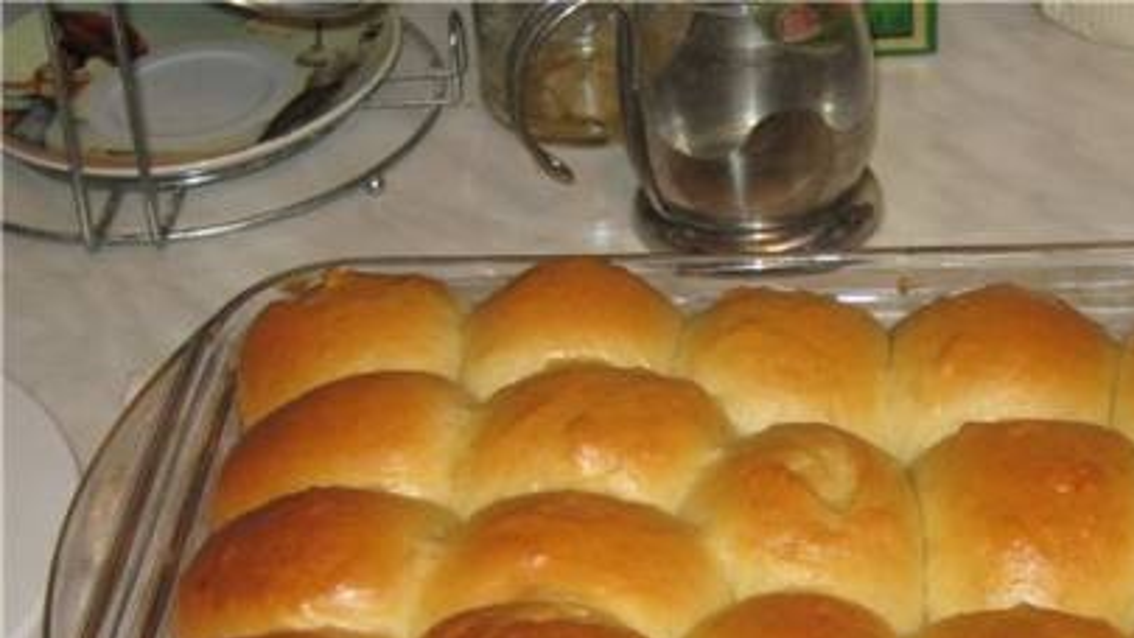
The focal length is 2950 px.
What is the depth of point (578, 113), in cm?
109.3
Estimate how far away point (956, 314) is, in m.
0.85
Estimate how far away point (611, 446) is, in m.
0.81
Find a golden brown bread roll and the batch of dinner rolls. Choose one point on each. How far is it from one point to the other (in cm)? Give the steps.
Golden brown bread roll: pixel (581, 563), depth ≈ 77.0 cm
Batch of dinner rolls: pixel (768, 561), depth ≈ 78.0 cm
Difference across the image ≈ 4.9 cm
Depth difference = 78.0 − 77.0 = 1.0 cm
Total distance = √(difference across the image² + depth difference²) = √(4.9² + 1.0²) = 5.0 cm
